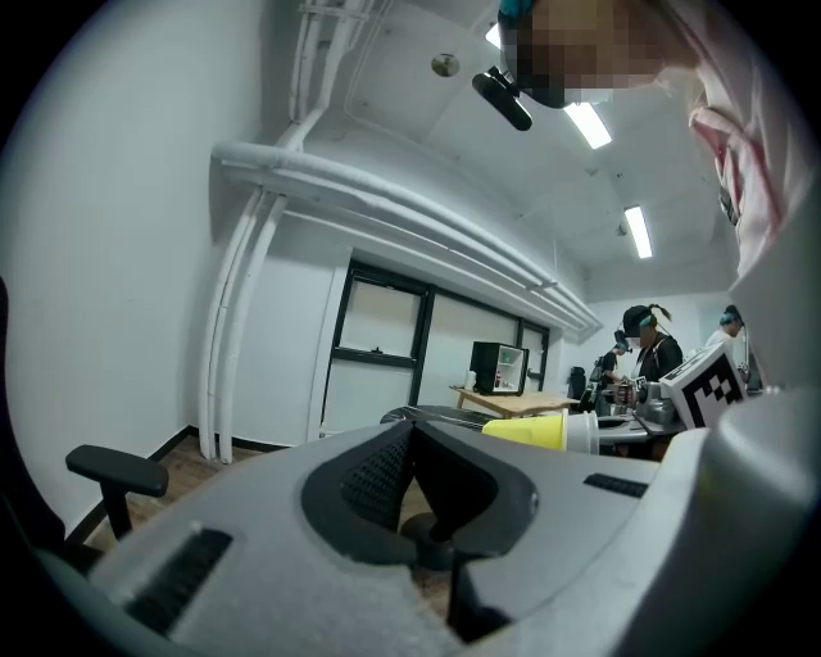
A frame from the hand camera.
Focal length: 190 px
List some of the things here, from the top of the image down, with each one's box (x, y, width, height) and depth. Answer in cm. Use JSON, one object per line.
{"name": "black cabinet", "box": [471, 341, 58, 54], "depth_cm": 165.8}
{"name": "black backpack", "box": [568, 367, 18, 32], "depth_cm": 294.5}
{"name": "wooden table", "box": [450, 386, 127, 32], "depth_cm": 143.2}

